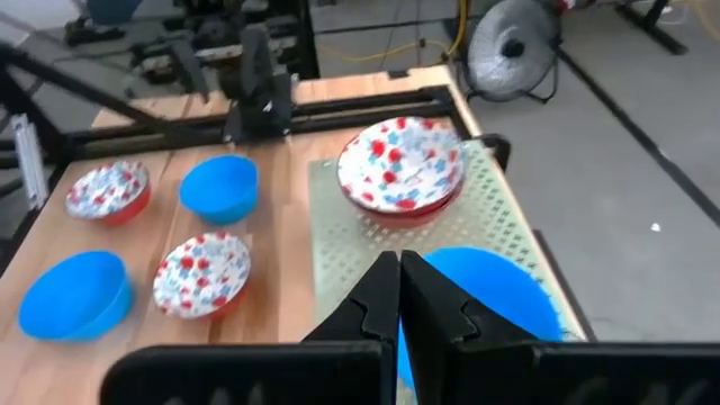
nearer item, point 249,102 vs point 62,336:
Point 62,336.
camera distance point 654,314 minus point 93,203:
721 mm.
more distant: point 368,29 or point 404,133:
Point 368,29.
point 619,30 depth (from camera):
2752 mm.
